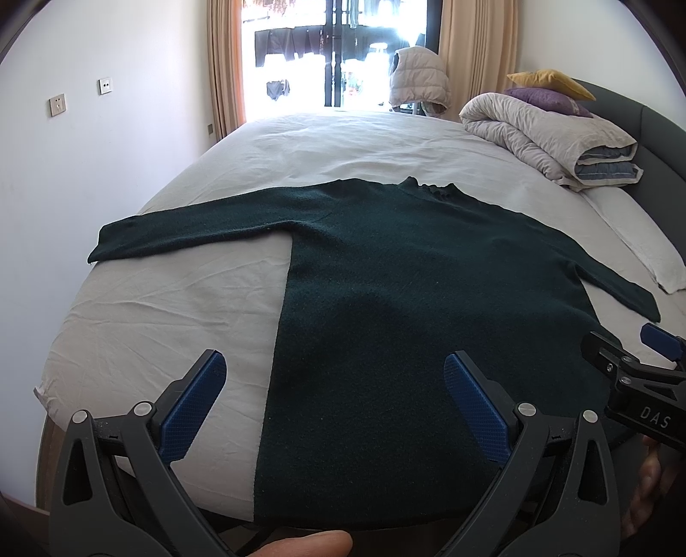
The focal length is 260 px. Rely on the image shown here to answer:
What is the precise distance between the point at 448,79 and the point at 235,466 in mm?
2977

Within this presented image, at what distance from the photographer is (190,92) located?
1.702 metres

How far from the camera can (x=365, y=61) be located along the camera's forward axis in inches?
88.58

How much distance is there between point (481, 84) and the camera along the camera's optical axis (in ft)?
6.067

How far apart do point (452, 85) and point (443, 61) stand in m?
0.274

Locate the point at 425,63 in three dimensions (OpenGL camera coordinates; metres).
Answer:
(0.836, 1.962, -1.767)

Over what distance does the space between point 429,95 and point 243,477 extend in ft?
8.829

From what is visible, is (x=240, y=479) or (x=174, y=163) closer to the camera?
(x=240, y=479)

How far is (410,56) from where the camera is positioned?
173.8cm

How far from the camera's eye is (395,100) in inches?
80.06

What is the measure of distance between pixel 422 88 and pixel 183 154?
2231mm

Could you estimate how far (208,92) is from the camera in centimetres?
199.8

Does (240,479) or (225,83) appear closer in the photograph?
(240,479)

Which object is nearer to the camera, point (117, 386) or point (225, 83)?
point (117, 386)

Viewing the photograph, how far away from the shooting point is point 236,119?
90.55 inches

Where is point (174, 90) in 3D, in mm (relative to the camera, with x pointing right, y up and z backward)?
(-1312, 1516, -1477)

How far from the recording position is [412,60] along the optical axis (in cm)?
175.7

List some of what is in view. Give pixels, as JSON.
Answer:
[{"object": "dark green sweater", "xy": [412, 274]}, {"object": "white bed sheet", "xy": [172, 309]}]
